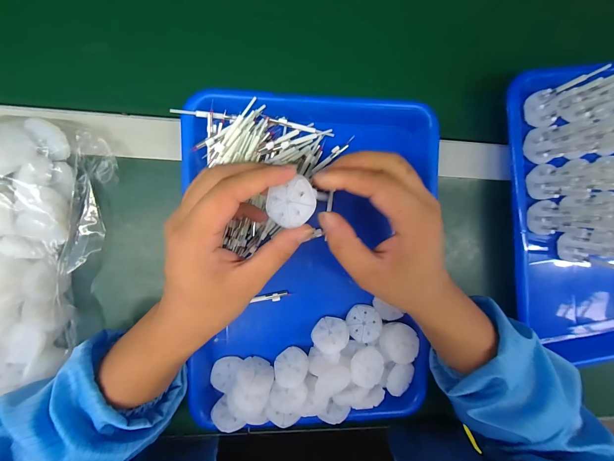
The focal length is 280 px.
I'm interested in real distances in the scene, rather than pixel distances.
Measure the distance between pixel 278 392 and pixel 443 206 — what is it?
0.883 ft

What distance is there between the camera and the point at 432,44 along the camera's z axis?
65.3 cm

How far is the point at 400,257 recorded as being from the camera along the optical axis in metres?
0.205

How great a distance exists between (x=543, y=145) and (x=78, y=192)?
1.562 ft

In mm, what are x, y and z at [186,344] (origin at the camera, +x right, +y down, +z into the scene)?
(-92, 87, 215)

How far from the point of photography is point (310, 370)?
28.6 centimetres

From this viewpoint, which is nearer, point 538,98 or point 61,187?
point 61,187

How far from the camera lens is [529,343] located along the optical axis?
0.254 meters

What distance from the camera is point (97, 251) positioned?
275 millimetres

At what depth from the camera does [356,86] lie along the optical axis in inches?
30.03

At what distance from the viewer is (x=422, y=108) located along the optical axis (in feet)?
0.913

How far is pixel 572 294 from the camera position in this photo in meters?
0.348

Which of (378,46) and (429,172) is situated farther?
(378,46)

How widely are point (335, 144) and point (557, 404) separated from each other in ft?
1.018

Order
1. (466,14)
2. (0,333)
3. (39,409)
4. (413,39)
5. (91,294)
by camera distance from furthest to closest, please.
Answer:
(413,39), (466,14), (91,294), (0,333), (39,409)

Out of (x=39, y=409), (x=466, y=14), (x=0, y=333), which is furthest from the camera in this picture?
(x=466, y=14)

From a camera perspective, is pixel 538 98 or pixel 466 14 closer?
pixel 538 98

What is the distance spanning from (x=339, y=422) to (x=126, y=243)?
0.950 ft

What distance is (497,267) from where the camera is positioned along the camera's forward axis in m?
0.336

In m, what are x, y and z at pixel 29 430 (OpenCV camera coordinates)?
(-0.202, 0.145, 0.204)

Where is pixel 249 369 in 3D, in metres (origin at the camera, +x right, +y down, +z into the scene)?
(-0.058, 0.142, 0.287)

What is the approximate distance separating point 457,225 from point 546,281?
130mm

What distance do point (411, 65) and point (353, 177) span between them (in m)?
0.657
